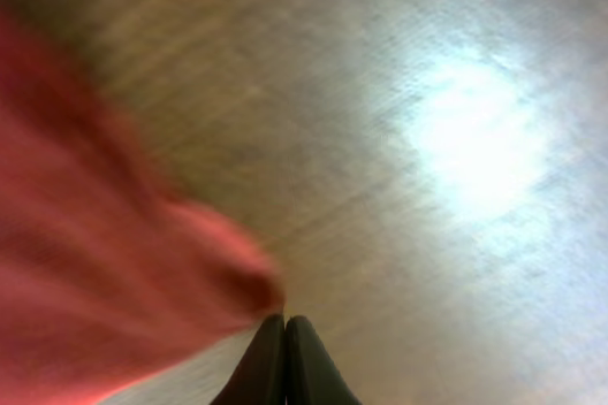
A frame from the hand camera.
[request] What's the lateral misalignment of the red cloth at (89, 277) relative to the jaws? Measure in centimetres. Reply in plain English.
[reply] 4.2 centimeters to the left to line up with the red cloth.
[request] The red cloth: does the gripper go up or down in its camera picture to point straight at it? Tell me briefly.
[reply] Nudge it up.
